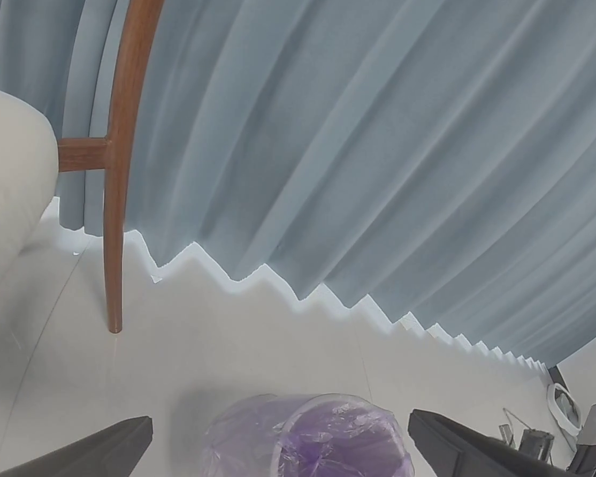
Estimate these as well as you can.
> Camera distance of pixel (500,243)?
Estimated at 77.2 centimetres.
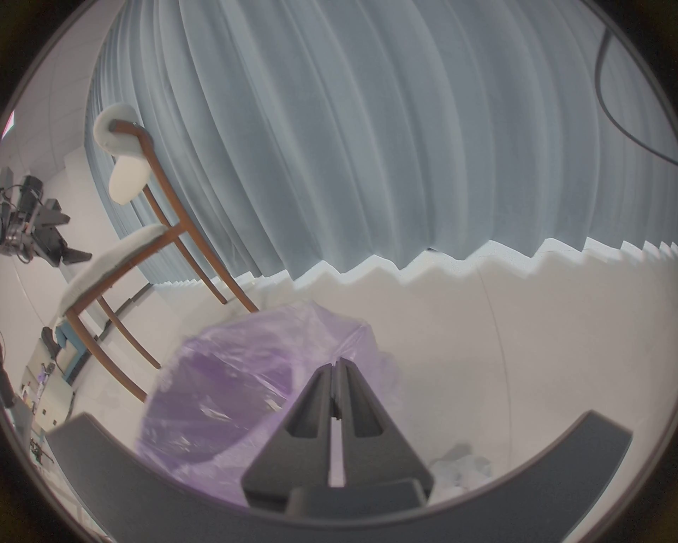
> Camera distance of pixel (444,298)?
Estimated at 41.6 centimetres.
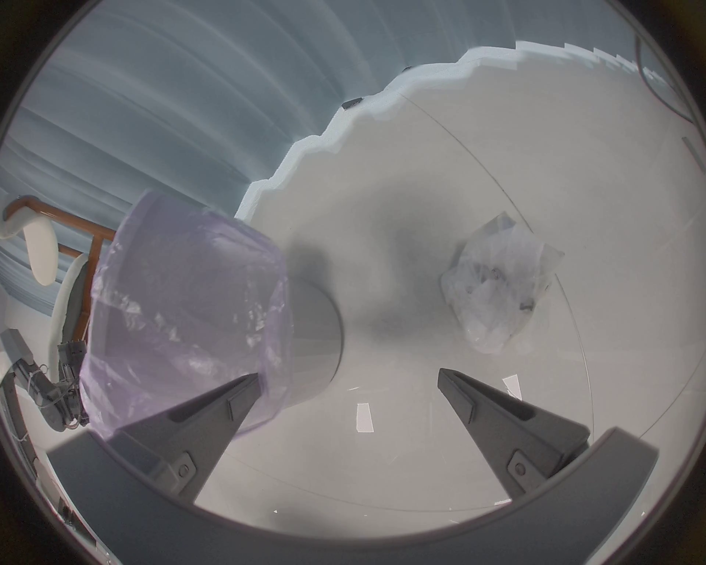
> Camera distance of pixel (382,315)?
Estimated at 23.6 centimetres.
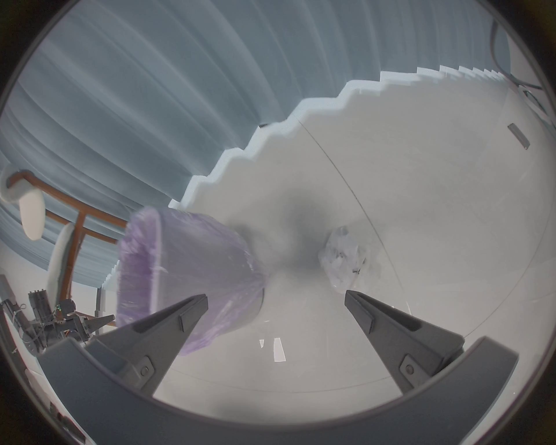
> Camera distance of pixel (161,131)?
Estimated at 37.5 centimetres.
